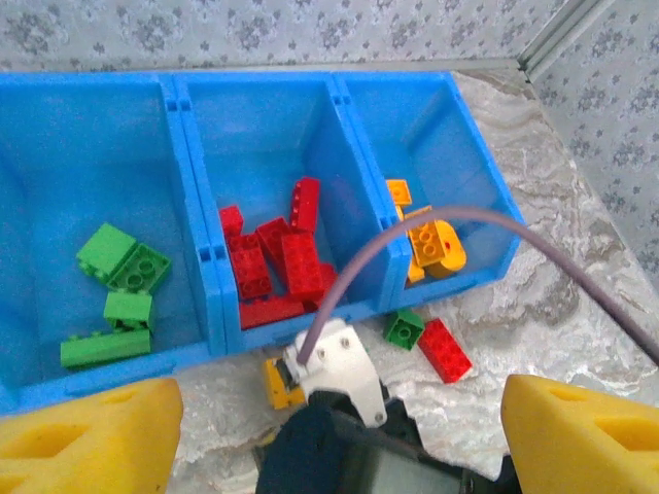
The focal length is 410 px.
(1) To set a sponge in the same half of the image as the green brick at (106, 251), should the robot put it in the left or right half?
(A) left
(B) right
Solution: A
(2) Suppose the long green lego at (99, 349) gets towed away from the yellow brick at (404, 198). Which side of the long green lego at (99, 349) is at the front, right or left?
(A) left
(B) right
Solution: A
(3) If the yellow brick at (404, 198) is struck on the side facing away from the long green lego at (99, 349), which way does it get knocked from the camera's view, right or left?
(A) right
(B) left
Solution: B
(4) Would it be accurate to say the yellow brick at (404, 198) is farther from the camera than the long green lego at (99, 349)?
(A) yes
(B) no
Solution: A
